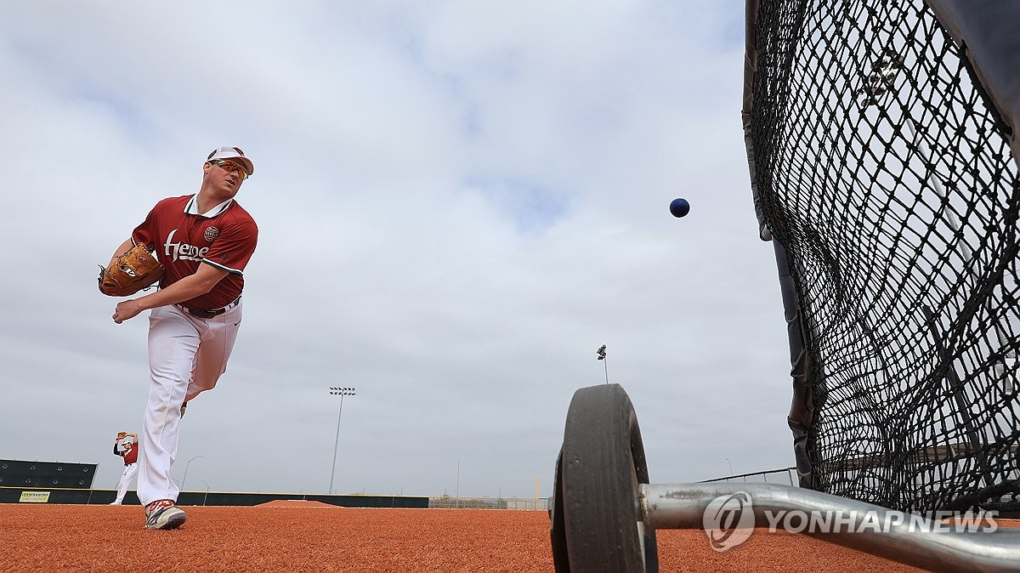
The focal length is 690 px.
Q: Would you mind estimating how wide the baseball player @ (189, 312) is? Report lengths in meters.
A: 0.537 meters.
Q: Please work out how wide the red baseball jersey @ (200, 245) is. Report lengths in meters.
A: 0.519 meters.
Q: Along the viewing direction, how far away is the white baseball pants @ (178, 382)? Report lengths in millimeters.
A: 2914 millimeters.
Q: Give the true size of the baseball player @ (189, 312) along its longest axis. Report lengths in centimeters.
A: 171.5 centimeters.
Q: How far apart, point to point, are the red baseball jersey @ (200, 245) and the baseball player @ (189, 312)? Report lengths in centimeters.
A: 30.2 centimeters.
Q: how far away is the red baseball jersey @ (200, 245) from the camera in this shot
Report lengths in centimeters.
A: 305.0 centimeters.
